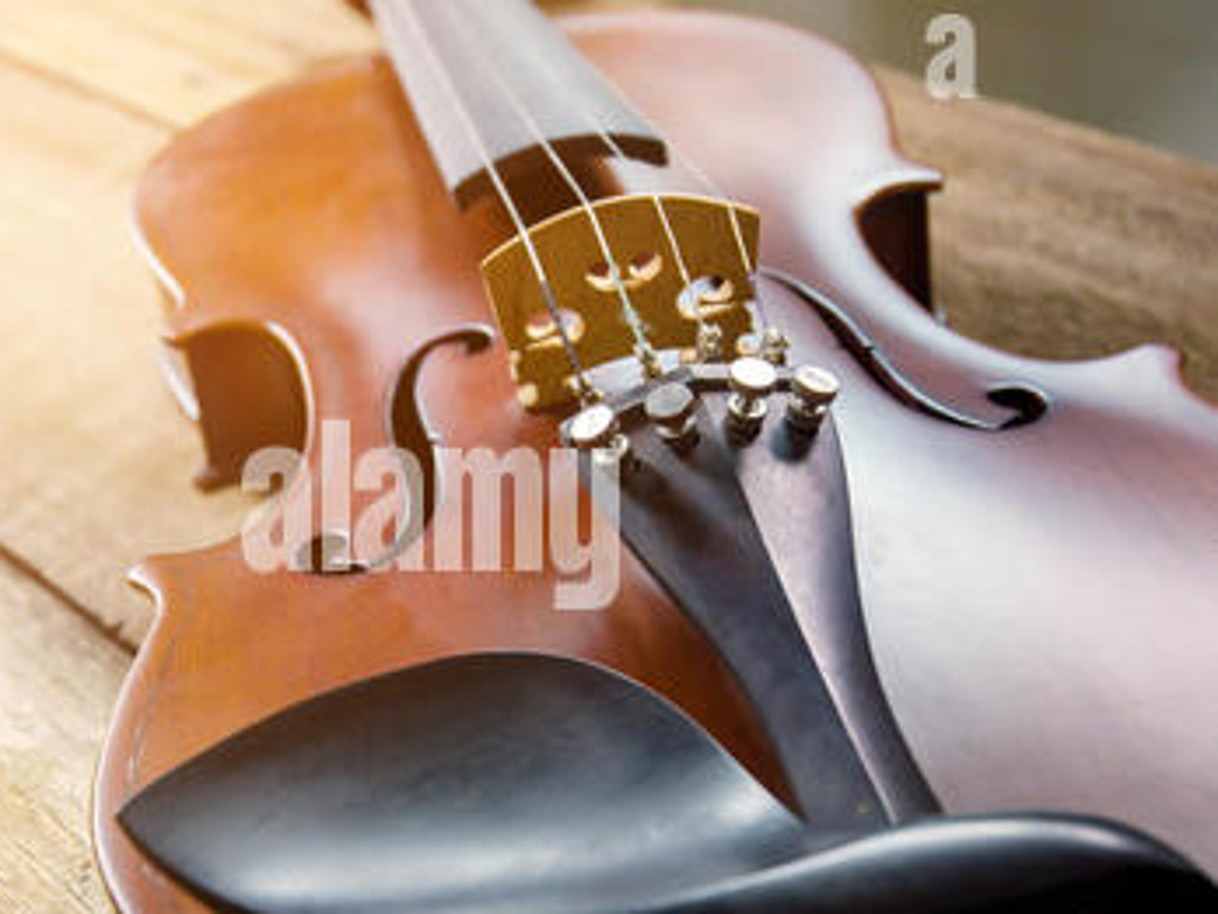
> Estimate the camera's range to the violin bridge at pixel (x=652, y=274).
Somewhere near 27.2 centimeters.
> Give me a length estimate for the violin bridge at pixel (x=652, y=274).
around 3.9 centimeters
